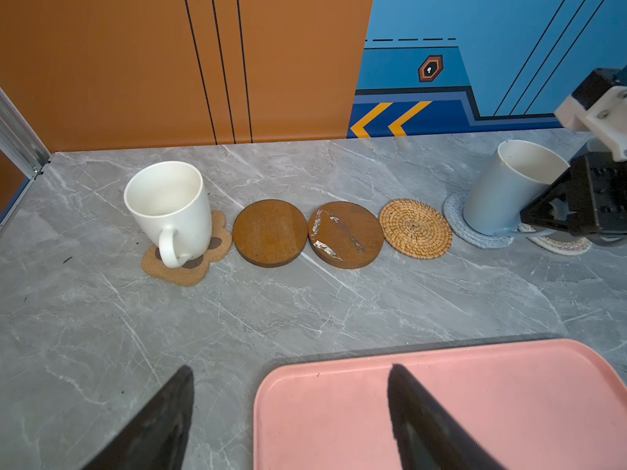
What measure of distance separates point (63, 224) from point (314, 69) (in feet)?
1.52

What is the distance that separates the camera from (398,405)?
8.9cm

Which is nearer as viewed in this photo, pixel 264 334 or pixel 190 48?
pixel 264 334

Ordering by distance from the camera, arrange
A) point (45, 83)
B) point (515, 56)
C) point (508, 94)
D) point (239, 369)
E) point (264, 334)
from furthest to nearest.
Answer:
1. point (508, 94)
2. point (515, 56)
3. point (45, 83)
4. point (264, 334)
5. point (239, 369)

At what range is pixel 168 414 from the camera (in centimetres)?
7.3

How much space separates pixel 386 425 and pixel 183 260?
0.27 meters

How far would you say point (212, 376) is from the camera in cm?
27.3

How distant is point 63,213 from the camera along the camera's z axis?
373 millimetres

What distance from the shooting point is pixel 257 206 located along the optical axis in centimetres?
39.9

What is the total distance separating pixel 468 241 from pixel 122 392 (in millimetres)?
469

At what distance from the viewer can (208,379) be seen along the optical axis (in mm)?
272

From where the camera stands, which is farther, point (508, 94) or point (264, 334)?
point (508, 94)

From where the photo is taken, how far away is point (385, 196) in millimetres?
454

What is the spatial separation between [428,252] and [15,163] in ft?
2.35

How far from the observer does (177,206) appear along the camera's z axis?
1.077 feet

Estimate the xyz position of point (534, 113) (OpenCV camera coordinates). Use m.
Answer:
(0.483, -0.251, 0.621)

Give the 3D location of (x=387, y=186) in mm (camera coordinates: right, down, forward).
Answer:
(125, -80, 468)

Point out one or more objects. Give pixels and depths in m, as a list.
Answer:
- blue mug (503,191): 0.346 m
